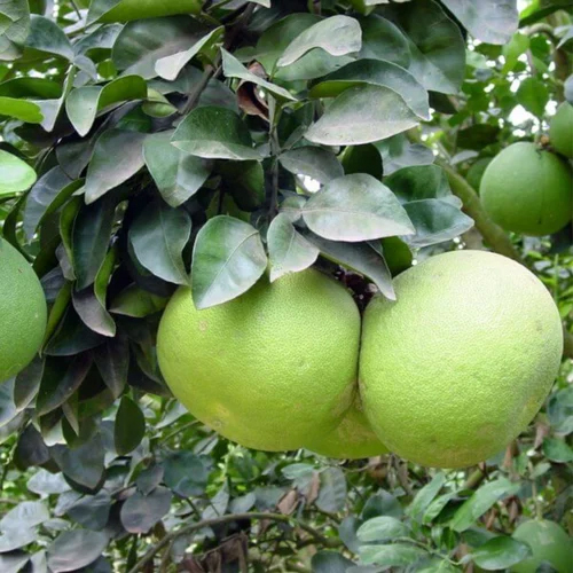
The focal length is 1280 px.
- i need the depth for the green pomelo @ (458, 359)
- 90.2 cm
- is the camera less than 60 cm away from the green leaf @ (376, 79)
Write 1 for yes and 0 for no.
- 0
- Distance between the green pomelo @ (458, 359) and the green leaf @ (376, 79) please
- 22.1 cm
